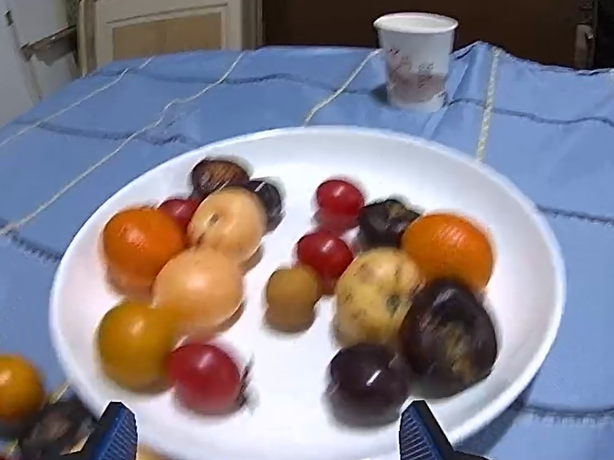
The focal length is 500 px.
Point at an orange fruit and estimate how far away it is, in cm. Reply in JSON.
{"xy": [9, 388], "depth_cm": 20.2}
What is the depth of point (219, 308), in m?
0.232
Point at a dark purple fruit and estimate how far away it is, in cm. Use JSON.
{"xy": [55, 426], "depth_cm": 19.3}
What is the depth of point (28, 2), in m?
1.250
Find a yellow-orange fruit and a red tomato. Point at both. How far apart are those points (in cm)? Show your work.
Yellow-orange fruit: pixel (134, 343), depth ≈ 19.8 cm
Red tomato: pixel (205, 376), depth ≈ 19.6 cm
Offset in the image plane ≈ 3.2 cm
Depth offset = 19.8 - 19.6 = 0.2 cm
Straight-line distance = √(offset in the image plane² + depth offset²) = √(3.2² + 0.2²) = 3.2 cm
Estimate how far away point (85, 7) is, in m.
1.359
